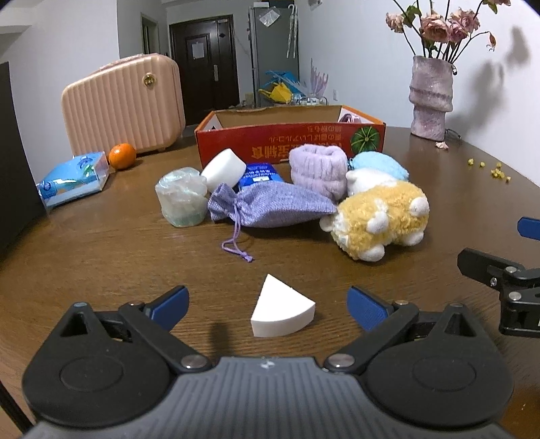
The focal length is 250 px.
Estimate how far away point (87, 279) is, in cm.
20.8
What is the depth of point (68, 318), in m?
0.07
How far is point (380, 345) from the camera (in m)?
0.07
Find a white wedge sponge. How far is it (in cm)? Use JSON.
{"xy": [282, 312], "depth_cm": 15.5}
